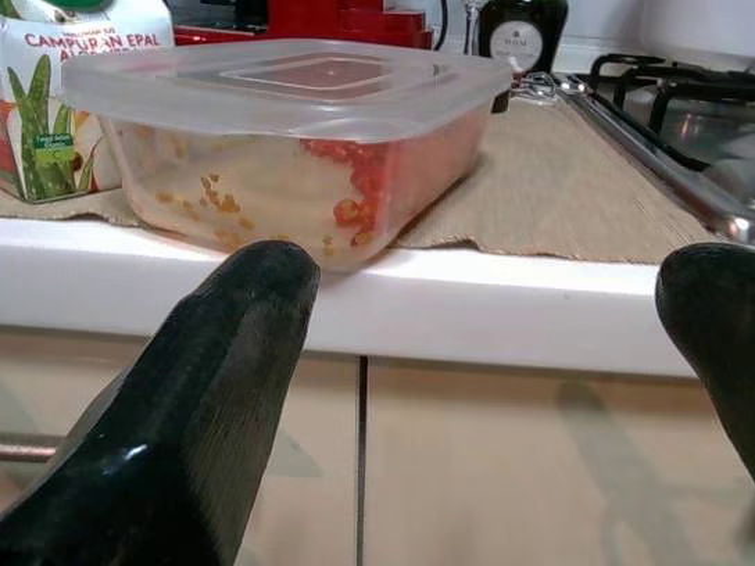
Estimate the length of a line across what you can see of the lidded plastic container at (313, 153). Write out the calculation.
Actual size: about 16.1 cm
Edge pixels: (103, 130), (469, 170)
Apparent size = sqrt((469 - 103)^2 + (170 - 130)^2) = 368 px
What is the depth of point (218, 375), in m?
0.062
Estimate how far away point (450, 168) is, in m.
0.257
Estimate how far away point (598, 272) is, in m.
0.215
